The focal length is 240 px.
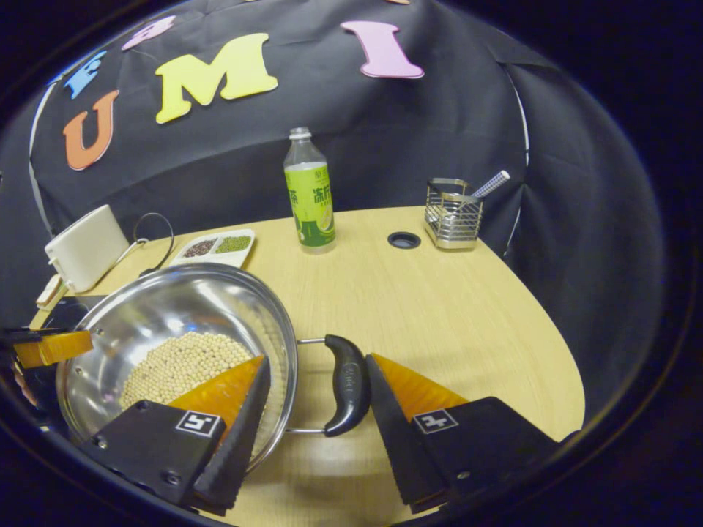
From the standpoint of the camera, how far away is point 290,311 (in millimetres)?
265

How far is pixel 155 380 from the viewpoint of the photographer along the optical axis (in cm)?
15.4

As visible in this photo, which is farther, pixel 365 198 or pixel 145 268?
pixel 365 198

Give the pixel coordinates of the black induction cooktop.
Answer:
(61, 311)

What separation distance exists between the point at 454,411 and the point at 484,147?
757mm

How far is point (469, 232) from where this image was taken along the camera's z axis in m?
0.34

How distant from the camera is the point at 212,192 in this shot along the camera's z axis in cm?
53.6

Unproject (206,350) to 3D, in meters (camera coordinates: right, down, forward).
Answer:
(-0.146, 0.104, 0.194)

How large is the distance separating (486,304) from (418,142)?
50.7cm

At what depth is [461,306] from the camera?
10.15 inches

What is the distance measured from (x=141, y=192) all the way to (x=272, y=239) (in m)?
0.50

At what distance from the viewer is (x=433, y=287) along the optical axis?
0.29 meters

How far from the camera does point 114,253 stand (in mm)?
369

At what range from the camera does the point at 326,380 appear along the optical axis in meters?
0.19

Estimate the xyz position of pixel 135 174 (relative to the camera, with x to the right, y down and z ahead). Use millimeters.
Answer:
(-606, -310, 418)

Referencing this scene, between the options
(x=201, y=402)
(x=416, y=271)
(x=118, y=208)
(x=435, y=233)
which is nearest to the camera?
(x=201, y=402)

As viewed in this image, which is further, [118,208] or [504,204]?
[504,204]

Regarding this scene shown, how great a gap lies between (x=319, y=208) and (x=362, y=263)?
109 mm

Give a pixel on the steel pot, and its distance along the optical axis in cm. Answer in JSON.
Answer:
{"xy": [170, 307], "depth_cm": 20.4}
